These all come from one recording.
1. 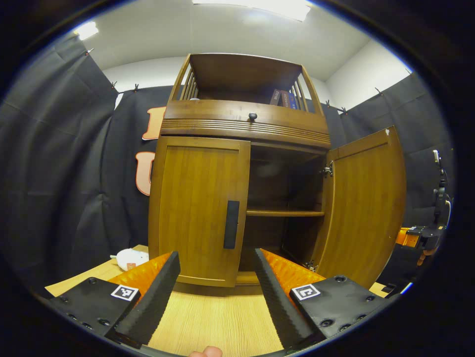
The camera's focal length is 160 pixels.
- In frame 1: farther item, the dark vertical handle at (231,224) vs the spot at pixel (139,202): The spot at pixel (139,202)
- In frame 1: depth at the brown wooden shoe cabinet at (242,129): 46.3 centimetres
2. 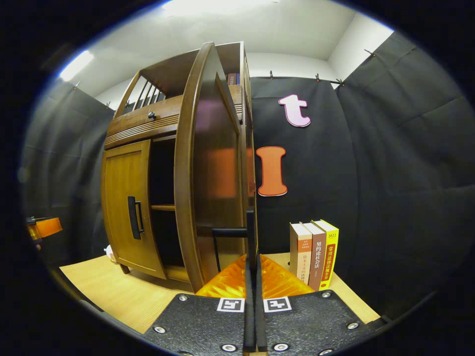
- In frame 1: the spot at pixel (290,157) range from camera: 59.9 centimetres
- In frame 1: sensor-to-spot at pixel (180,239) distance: 41.1 centimetres
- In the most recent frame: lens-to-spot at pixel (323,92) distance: 85.3 centimetres
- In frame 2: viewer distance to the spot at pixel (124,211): 41.4 centimetres
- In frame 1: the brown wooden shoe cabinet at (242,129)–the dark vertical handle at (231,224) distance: 31.7 centimetres
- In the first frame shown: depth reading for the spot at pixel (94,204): 67.2 centimetres
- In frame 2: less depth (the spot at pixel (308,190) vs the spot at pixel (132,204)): The spot at pixel (132,204)
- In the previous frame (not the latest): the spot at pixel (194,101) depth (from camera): 46.9 centimetres
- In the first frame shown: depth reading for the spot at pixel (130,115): 92.5 centimetres
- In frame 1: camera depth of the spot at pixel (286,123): 48.2 centimetres
